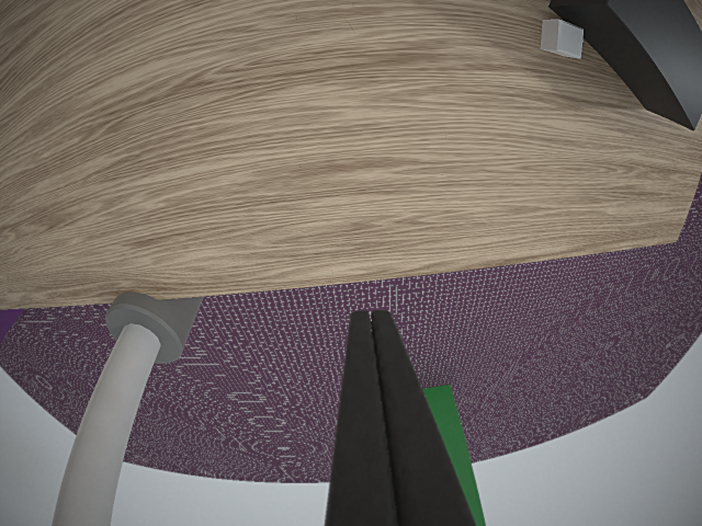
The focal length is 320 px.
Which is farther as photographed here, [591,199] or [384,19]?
[591,199]

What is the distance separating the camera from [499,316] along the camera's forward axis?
1.58 meters

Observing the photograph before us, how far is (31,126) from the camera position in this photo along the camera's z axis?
5.75 inches

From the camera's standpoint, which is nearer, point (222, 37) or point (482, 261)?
point (222, 37)

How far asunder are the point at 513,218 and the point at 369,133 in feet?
0.44

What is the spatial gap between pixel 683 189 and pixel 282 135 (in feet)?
1.38

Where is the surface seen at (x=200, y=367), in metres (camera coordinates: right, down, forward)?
(-0.924, 0.642, 1.727)

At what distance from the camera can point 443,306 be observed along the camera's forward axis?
1.50m

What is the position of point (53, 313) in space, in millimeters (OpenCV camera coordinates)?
(-1972, 338, 1429)

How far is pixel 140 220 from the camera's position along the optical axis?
21.1cm

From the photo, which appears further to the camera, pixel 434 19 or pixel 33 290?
pixel 33 290

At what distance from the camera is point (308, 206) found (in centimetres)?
21.5

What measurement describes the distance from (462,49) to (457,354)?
182.8 centimetres

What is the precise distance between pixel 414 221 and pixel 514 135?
0.321ft

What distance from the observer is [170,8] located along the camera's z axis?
125 millimetres

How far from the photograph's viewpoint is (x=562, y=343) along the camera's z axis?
1.83 m

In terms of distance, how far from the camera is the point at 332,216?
0.726 ft
